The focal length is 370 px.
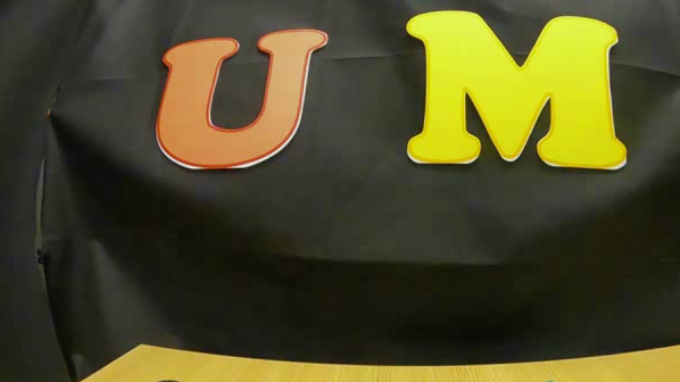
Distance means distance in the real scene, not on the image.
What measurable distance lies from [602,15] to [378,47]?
1.329ft

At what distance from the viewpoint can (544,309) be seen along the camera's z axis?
0.49 metres

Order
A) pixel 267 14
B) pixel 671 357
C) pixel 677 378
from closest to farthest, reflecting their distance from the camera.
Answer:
pixel 677 378 → pixel 671 357 → pixel 267 14

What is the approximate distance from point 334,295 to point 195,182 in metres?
0.32

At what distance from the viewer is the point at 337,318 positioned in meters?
0.57

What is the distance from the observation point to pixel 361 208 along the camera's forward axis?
56.0cm

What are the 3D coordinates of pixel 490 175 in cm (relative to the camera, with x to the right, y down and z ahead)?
(22.5, -3.2, 51.7)

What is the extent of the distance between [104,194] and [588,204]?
2.808ft

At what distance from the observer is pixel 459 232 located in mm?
522

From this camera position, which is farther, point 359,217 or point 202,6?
point 202,6

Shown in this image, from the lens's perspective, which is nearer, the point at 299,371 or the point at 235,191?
the point at 299,371

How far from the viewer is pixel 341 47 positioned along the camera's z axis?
597 mm

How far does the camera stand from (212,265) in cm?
60.0

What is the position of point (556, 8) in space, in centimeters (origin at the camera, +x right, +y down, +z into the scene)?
(34.1, -37.9, 47.1)

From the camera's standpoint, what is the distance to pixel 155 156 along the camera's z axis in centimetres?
60.4

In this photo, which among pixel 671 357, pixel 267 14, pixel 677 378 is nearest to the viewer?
pixel 677 378

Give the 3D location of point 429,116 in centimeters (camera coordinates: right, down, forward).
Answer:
(13.4, -13.5, 54.8)

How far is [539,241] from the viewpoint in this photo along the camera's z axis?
0.48 metres

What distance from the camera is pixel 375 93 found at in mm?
577

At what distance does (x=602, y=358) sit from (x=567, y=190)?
32.5 cm

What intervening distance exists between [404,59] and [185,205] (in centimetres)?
45.6

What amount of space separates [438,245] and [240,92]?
1.455 ft
